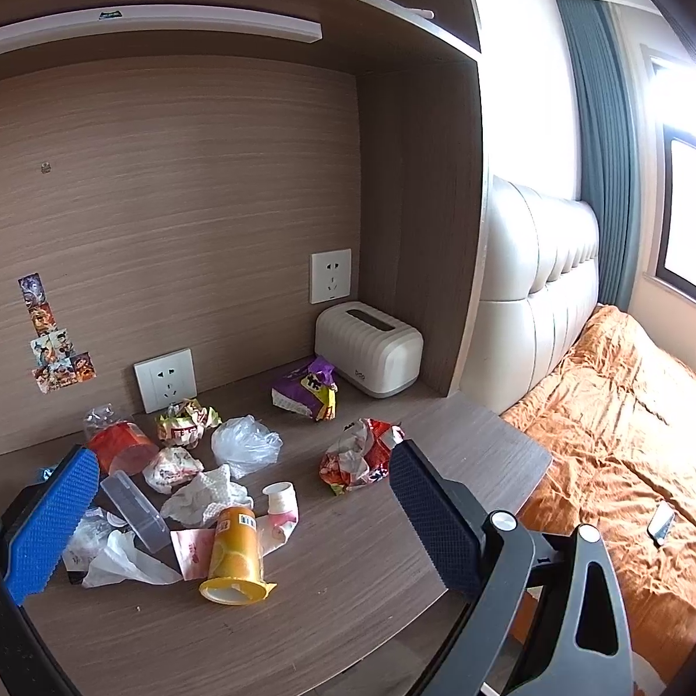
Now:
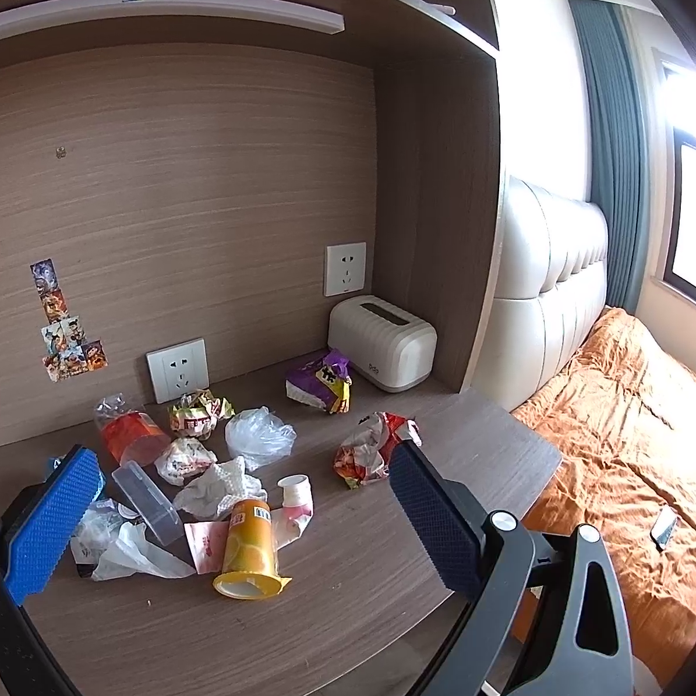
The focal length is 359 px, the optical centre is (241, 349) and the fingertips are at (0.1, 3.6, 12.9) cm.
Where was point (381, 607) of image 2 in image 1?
[367, 611]
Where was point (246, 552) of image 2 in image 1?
[231, 559]
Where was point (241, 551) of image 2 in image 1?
[226, 558]
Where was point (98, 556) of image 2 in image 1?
[88, 563]
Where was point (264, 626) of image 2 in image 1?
[250, 631]
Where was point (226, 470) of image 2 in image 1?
[212, 478]
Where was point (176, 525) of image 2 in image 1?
[163, 532]
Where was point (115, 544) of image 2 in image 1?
[104, 552]
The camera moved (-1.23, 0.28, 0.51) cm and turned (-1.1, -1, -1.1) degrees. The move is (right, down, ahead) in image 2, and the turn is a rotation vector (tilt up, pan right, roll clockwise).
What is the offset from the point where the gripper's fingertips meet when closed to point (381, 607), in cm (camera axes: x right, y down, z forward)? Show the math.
Match in image 1: (367, 611)
Lens distortion: too large to triangulate
Depth ≈ 24.0 cm
Right of the camera ≈ 12.5 cm
Down from the camera ≈ 22.9 cm
Offset = (right, down, depth) − fingertips = (12.5, 22.9, 24.0) − (0.1, 3.6, 12.9) = (12.4, 19.3, 11.1) cm
Between the fingers? no
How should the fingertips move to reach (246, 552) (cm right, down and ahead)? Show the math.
Match in image 1: (231, 559)
Lens distortion: too large to triangulate
Depth ≈ 26.1 cm
Right of the camera ≈ 0.4 cm
Down from the camera ≈ 16.7 cm
Offset = (right, down, depth) − fingertips = (0.4, 16.7, 26.1) − (0.1, 3.6, 12.9) = (0.3, 13.1, 13.2) cm
Between the fingers? no
